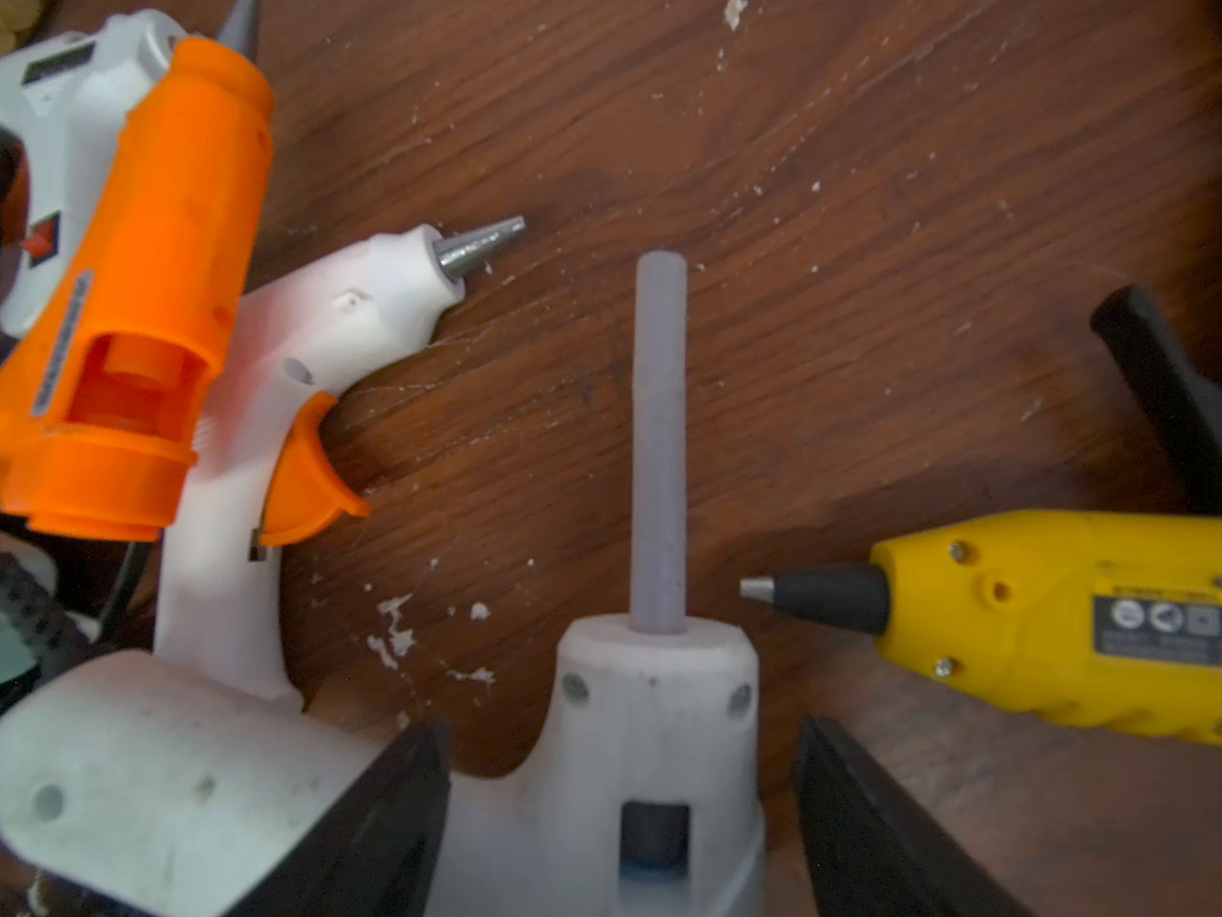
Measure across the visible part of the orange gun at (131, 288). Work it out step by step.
Real size ~ 10.8 cm
Edge pixels: (44, 531), (219, 44)
Apparent size = sqrt((219 - 44)**2 + (531 - 44)**2) = 517 px
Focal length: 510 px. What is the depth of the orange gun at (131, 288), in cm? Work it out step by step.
Distance from the camera = focal length * real size / apparent size = 510 * 10.8 / 517 = 10.7 cm
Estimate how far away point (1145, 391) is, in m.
0.104
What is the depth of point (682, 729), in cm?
8.8
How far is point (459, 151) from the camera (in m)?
0.161
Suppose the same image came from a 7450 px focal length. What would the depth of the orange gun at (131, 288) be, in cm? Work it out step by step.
Distance from the camera = focal length * real size / apparent size = 7450 * 10.8 / 517 = 155.6 cm
